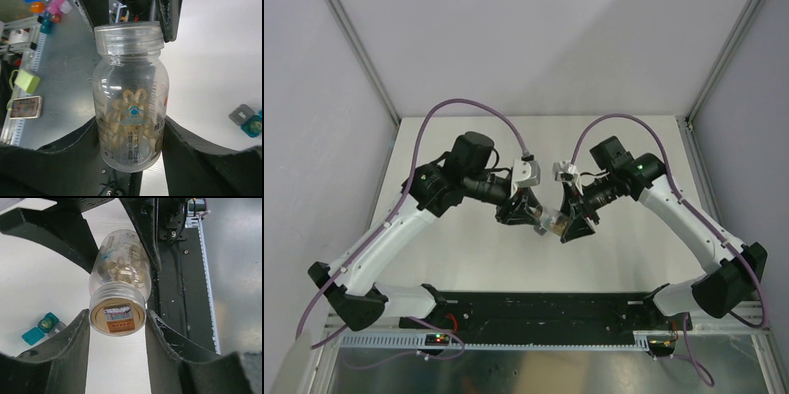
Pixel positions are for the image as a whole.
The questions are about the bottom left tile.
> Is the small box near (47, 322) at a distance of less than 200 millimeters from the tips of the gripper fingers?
No.
